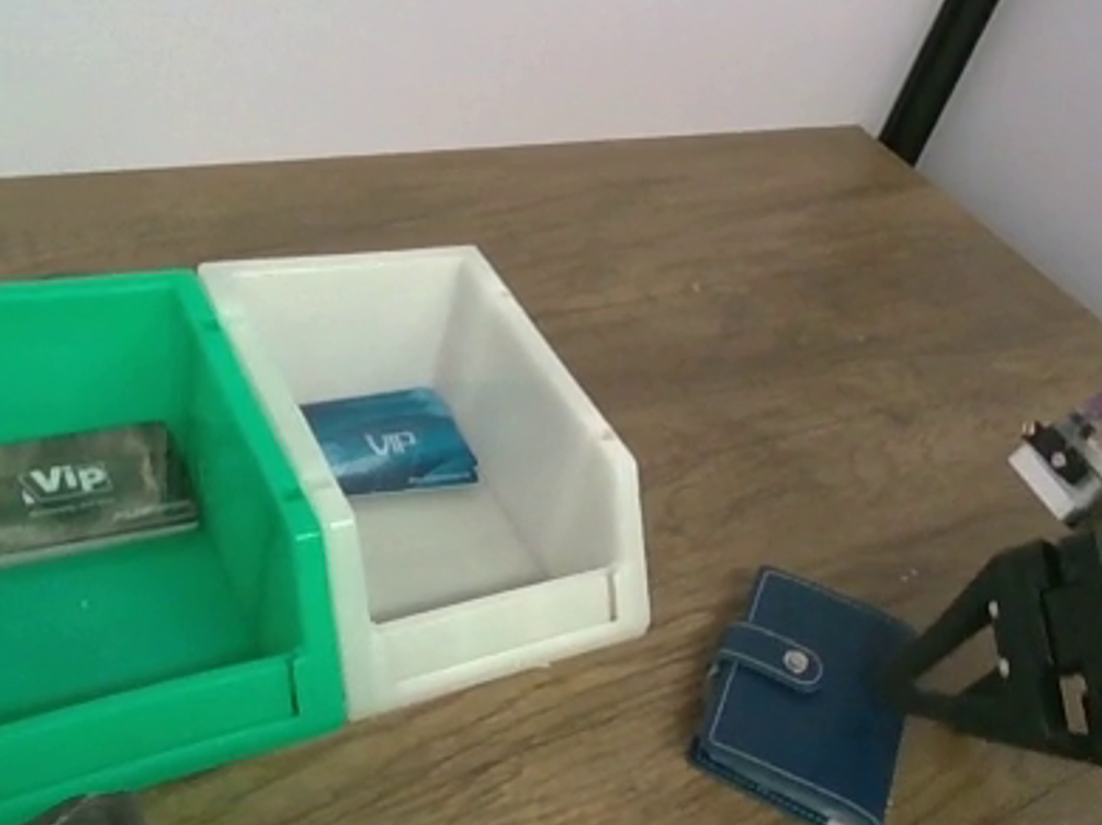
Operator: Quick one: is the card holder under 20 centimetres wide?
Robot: Yes
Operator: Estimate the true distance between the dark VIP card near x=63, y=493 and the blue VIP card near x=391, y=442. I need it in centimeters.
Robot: Approx. 13 centimetres
